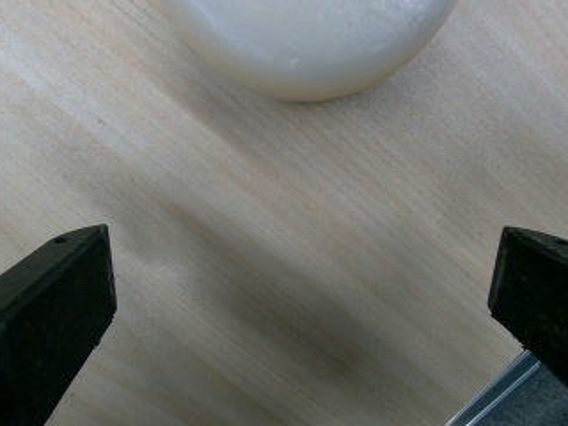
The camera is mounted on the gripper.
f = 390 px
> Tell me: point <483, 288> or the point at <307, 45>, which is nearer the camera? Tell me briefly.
Should be the point at <307, 45>.
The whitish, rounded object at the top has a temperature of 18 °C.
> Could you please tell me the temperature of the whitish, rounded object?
Its temperature is 18 °C.
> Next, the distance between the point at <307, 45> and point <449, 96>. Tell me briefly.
The distance is about 5.9 cm.
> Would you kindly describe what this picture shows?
A close view from above shows a whitish, rounded object at the top edge of a light wood-grain surface, with two black gripper fingers at the sides and part of a clear-edged, dark item at the lower right.
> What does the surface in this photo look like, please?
It is a light-coloured surface with a diagonal wood grain.
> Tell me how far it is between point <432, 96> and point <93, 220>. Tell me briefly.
The distance is about 10.7 cm.
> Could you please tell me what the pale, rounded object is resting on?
The pale, rounded object is resting on a light wood-grain surface.
